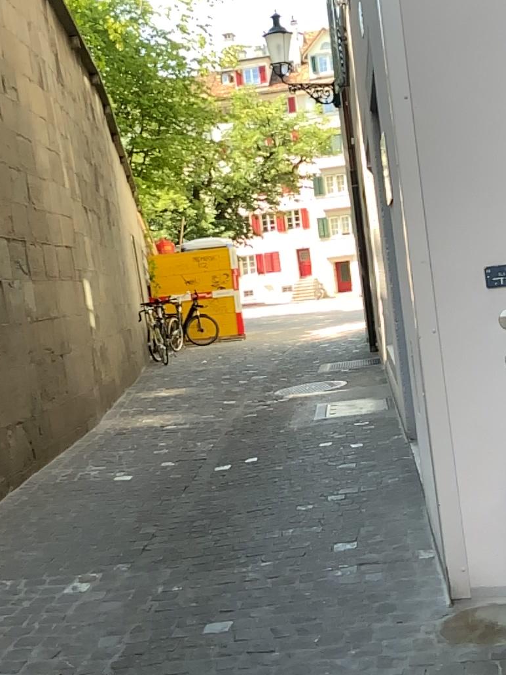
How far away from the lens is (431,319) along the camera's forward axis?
12.0ft

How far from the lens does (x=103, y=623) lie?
13.3 feet

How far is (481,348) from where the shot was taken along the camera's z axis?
359 cm

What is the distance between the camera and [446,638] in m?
3.39

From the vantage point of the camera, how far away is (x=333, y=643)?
138 inches

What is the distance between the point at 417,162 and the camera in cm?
359

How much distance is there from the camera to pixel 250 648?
141 inches

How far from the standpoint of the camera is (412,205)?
3.67 meters
